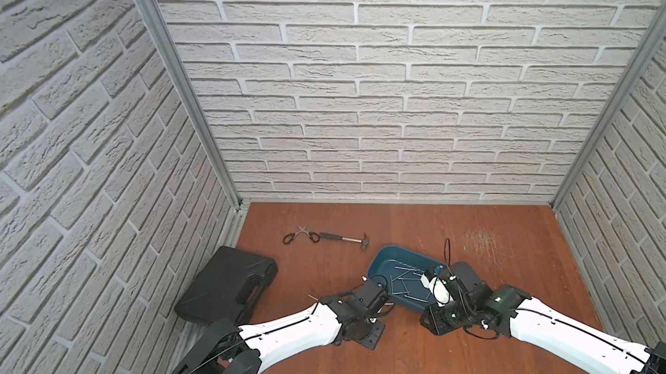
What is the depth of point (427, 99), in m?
0.968
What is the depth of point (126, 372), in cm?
73.3
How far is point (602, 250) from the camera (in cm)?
102.3
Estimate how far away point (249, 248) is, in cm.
109.9
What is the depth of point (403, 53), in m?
0.864
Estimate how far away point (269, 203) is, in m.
1.238
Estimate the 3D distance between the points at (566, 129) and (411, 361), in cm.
83.8
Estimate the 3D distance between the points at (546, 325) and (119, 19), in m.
1.018
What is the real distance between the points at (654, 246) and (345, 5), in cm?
93.9
